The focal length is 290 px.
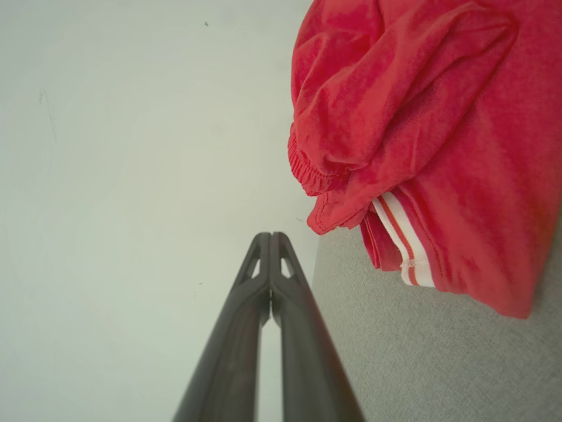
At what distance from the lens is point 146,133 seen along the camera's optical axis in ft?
1.663

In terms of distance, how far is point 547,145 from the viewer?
0.334 ft

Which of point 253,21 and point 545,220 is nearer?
point 545,220

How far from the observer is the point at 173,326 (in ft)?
1.961

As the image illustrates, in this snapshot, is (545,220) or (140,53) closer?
(545,220)

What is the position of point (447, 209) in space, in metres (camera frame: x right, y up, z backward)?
(0.079, 0.001, -0.139)

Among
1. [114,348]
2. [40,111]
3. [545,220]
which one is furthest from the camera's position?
[114,348]

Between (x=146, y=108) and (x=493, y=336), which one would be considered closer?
(x=493, y=336)

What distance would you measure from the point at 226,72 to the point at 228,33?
0.061m

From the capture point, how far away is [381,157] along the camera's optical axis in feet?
0.497

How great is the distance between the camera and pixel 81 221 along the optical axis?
52.7 centimetres

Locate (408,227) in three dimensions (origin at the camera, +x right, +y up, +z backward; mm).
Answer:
(68, -9, -157)

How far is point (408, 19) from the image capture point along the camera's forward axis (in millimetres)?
120

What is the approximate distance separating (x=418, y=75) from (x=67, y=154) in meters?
0.563

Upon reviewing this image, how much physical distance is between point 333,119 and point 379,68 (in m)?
0.031

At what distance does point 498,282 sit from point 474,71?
0.280ft

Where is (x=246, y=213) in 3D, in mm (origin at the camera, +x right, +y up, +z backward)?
(-70, -5, -579)

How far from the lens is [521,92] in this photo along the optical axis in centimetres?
10.5

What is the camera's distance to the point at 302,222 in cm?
61.0

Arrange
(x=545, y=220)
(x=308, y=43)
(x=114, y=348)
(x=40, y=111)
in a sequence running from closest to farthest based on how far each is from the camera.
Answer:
(x=545, y=220) < (x=308, y=43) < (x=40, y=111) < (x=114, y=348)

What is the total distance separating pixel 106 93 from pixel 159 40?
12.4 centimetres

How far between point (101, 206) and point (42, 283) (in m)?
0.197

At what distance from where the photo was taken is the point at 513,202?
0.113m
